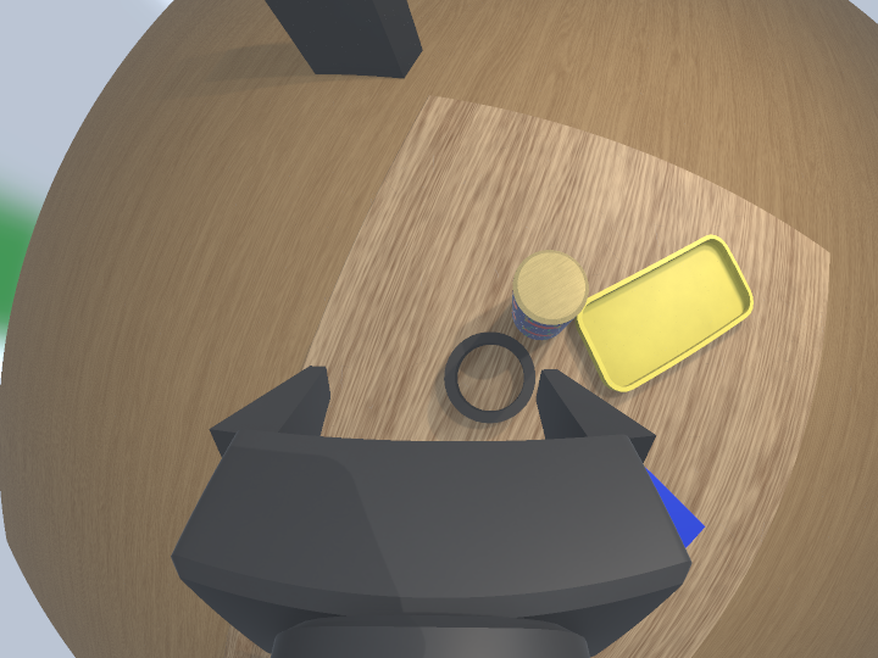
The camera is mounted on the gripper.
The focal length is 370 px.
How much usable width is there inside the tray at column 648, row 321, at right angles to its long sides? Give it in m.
0.103 metres
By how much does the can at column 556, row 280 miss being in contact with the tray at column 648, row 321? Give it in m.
0.008 metres
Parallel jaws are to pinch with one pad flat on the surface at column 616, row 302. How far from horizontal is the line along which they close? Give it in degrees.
90°
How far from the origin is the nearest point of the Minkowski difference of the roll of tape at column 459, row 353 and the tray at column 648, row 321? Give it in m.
0.064 metres
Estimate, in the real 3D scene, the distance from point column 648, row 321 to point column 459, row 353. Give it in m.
0.226 metres
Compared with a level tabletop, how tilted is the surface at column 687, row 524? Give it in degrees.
0°
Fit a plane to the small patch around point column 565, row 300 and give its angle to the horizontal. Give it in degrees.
0°
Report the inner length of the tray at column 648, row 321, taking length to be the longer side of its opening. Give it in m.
0.225 metres
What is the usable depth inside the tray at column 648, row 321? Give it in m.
0.014 metres
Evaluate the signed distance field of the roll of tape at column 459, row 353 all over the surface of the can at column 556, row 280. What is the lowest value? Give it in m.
0.012 metres
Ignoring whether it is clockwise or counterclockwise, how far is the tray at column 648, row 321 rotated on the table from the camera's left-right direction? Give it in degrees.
25°
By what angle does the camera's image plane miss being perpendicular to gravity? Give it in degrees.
13°
